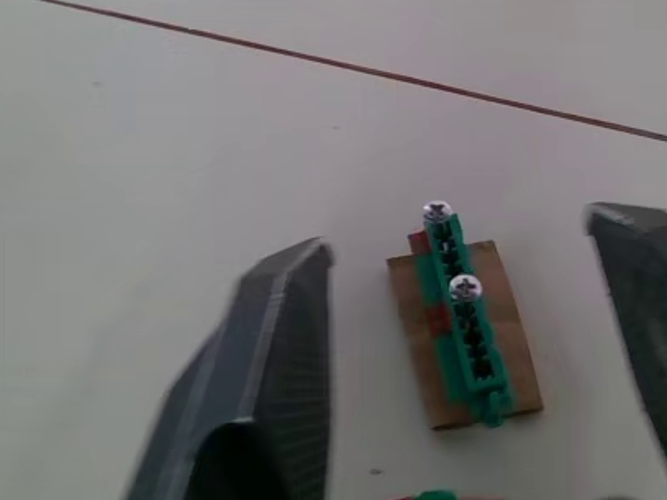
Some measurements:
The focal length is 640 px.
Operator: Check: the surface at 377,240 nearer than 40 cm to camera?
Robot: yes
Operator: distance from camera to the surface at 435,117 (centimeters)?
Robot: About 19.0 cm.
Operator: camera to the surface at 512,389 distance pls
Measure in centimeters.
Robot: It's about 13.9 cm away.
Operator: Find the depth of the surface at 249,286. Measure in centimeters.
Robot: Around 8.2 cm.
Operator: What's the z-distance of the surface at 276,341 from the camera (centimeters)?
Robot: Approximately 7.3 cm.
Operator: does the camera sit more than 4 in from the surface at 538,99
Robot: yes
